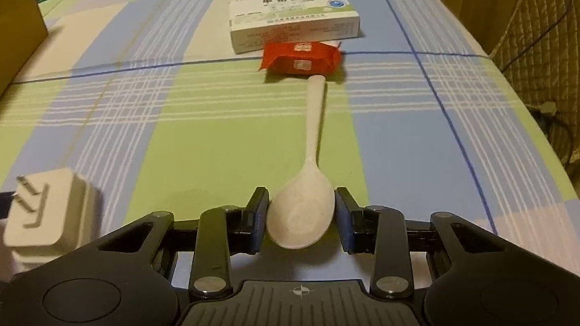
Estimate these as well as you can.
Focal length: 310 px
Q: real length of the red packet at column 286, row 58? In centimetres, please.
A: close to 6.5 cm
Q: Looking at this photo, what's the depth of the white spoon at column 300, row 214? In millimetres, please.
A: 144 mm or so.
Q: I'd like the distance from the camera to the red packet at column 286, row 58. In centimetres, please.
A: Its depth is about 24.8 cm.
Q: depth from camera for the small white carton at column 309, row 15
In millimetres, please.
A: Maybe 281 mm.
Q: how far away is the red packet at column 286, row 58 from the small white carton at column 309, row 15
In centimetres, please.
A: It comes to 6.2 cm.
